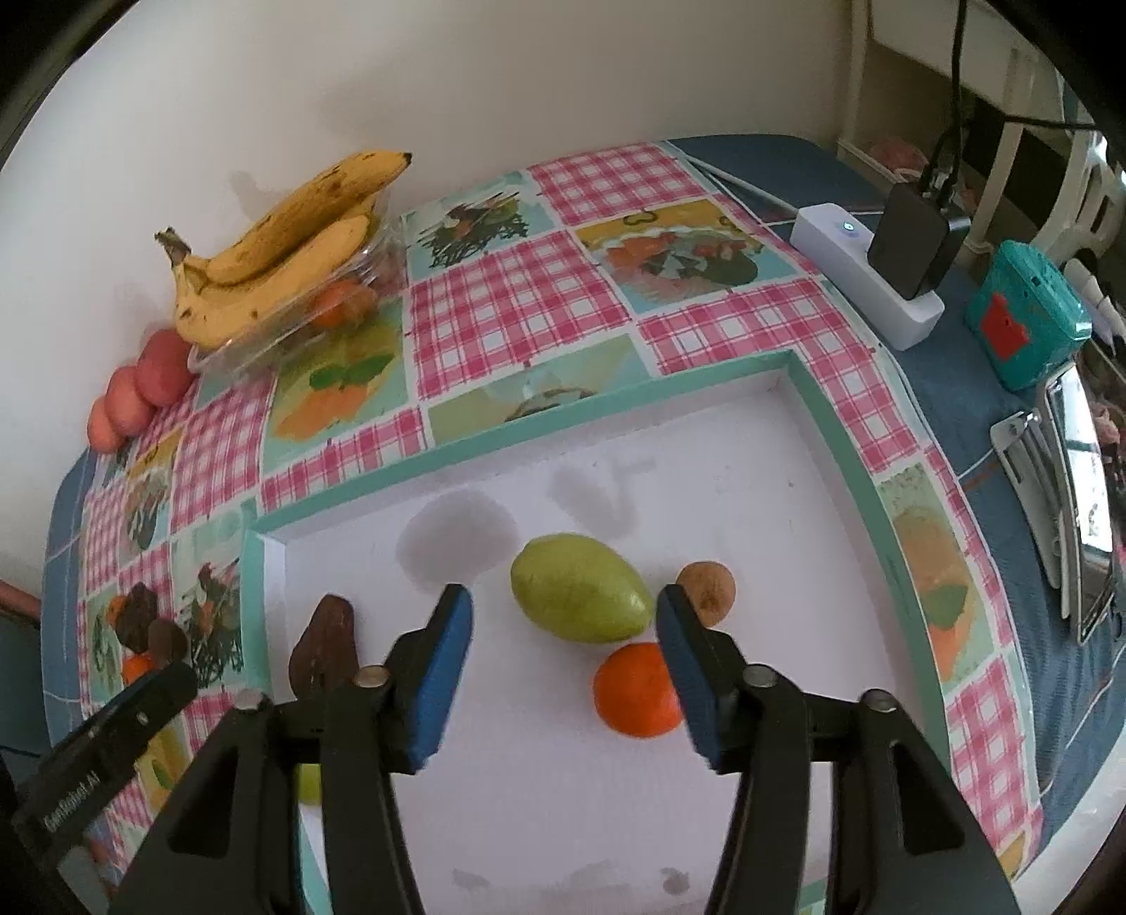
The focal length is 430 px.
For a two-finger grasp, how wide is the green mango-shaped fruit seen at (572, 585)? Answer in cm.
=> 3.6 cm
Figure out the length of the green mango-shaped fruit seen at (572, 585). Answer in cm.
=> 5.3 cm
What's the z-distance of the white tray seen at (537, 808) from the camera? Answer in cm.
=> 14.3 cm
